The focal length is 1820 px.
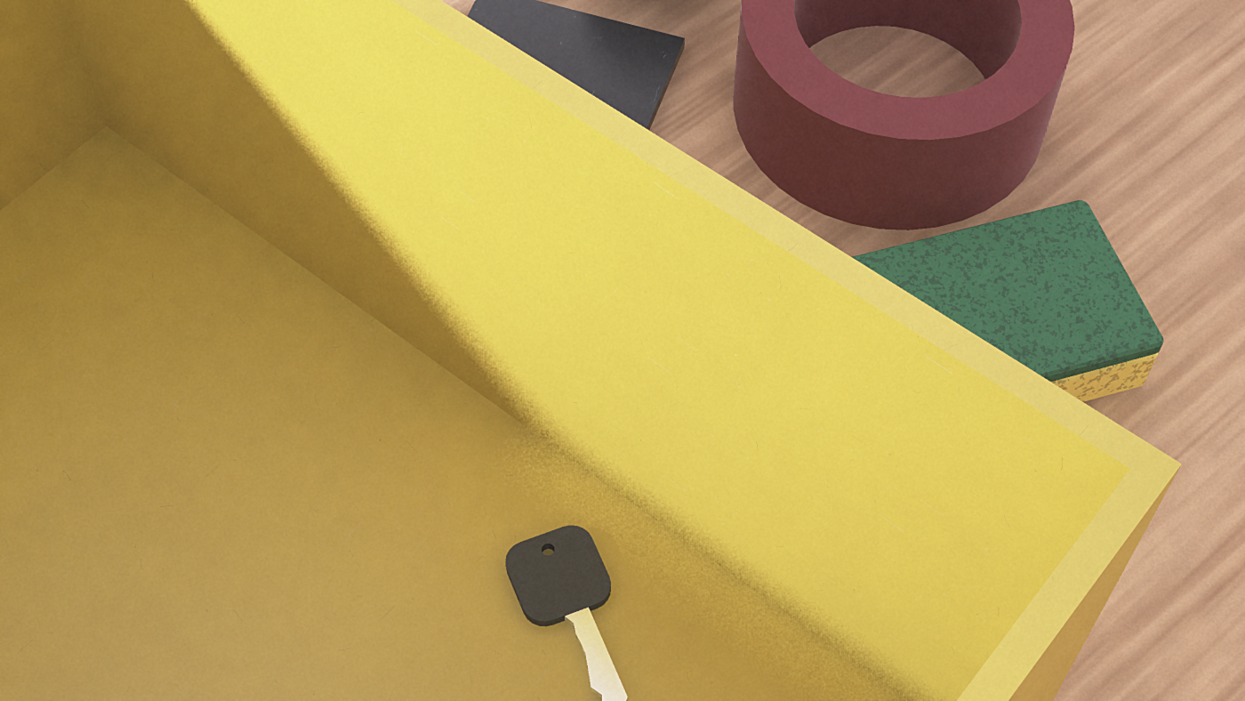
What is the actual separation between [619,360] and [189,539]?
0.494ft

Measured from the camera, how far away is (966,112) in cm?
58.4

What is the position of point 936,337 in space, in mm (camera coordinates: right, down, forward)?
(68, -3, 391)

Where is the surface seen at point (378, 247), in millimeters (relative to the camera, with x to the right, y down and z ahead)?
(-74, -31, 552)

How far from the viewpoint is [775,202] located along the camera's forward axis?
0.624m

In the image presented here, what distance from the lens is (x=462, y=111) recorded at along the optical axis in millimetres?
458

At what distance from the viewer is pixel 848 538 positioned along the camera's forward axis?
1.569 ft

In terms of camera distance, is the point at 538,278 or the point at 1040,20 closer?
the point at 538,278

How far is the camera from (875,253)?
0.581m

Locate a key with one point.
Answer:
(567, 595)

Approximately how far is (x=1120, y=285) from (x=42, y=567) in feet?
1.126

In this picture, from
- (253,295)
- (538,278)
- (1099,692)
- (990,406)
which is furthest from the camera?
(253,295)

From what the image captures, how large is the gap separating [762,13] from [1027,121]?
94 mm

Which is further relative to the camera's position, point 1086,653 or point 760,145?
point 760,145

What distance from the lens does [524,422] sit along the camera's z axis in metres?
0.570

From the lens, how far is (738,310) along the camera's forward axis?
43.5cm

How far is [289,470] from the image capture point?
22.14 inches

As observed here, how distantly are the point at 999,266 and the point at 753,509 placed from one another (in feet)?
0.434
